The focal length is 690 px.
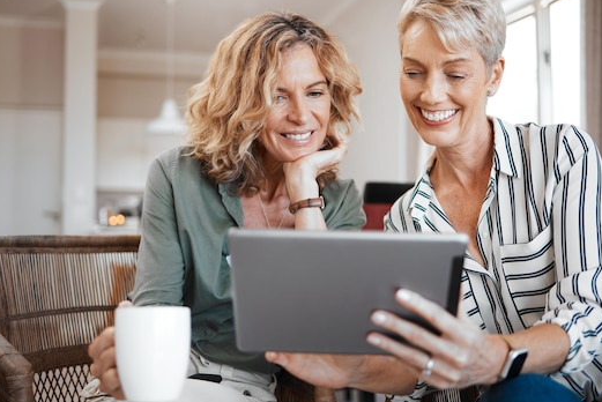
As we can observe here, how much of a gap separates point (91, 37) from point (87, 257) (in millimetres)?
5501

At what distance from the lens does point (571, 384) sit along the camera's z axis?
1.10 meters

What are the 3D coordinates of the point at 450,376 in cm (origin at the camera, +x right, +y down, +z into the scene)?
(18, 21, 82)

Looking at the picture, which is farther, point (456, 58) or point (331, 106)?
point (331, 106)

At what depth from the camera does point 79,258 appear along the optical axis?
4.65 ft

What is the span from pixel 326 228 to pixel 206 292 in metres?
0.27

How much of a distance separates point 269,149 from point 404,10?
397 mm

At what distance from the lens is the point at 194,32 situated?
298 inches

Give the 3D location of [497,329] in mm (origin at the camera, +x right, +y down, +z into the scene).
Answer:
(336, 220, 1180)

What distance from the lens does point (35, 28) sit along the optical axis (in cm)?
716

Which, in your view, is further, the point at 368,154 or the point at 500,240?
the point at 368,154

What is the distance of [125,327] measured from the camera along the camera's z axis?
757 mm

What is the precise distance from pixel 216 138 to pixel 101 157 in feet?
23.2

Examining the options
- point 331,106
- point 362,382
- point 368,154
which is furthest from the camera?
point 368,154

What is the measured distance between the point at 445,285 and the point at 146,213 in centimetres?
78

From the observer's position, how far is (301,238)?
73 centimetres

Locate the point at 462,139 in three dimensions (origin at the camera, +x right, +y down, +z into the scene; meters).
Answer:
(0.30, -0.11, 1.28)

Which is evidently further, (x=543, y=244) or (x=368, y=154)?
(x=368, y=154)

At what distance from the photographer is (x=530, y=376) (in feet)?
2.79

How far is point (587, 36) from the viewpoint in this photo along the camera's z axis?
3138mm

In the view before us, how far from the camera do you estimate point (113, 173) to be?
27.0ft

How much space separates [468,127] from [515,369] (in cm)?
53

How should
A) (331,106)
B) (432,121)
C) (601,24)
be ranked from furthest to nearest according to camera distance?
(601,24) > (331,106) > (432,121)
